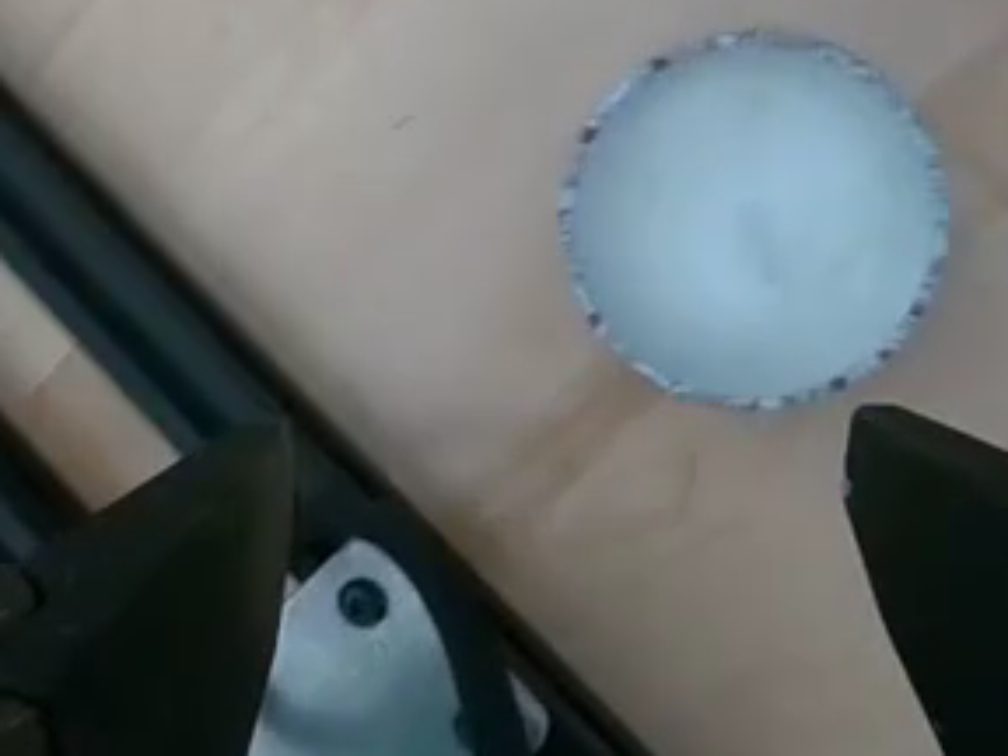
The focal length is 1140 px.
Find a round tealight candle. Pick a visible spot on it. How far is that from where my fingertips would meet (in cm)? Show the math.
Where the fingertips would meet: at (558, 451), depth ≈ 11.0 cm
Round tealight candle: at (754, 218), depth ≈ 17.5 cm
Ahead = object depth − fingertip depth = 17.5 − 11.0 = 6.5 cm
Right of the fingertips ≈ 3.6 cm
Down from the fingertips ≈ -2.4 cm
Distance = √(ahead² + right² + down²) = √(6.5² + 3.6² + (-2.4)²) = 7.8 cm
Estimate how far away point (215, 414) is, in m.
0.206
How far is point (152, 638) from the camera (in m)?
0.072
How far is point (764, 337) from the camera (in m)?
0.174
